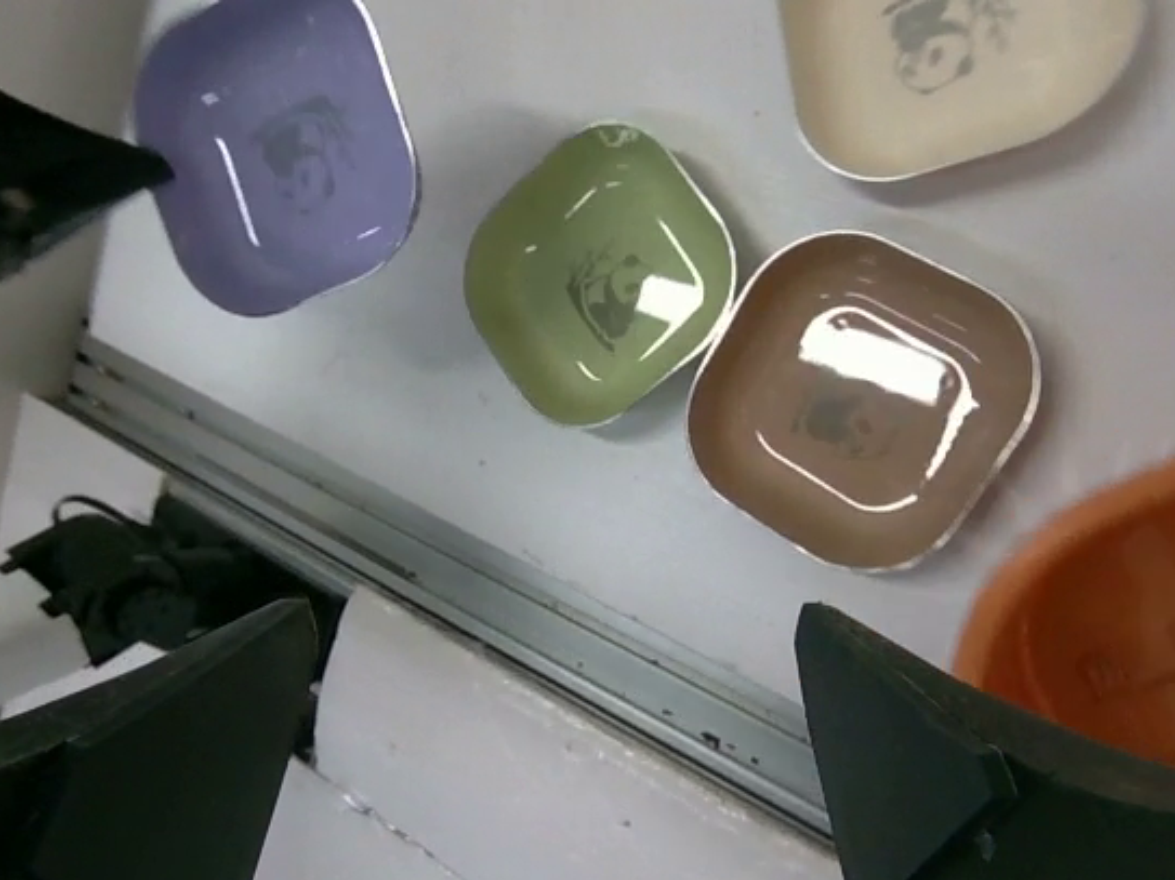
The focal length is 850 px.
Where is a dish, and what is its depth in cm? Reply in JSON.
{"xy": [269, 107], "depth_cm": 40.9}
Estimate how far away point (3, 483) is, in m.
0.747
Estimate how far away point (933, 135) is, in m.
0.404
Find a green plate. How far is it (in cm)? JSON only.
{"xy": [600, 275], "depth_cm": 48.7}
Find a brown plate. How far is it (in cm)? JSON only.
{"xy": [870, 383], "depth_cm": 42.4}
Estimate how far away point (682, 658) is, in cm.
48.2
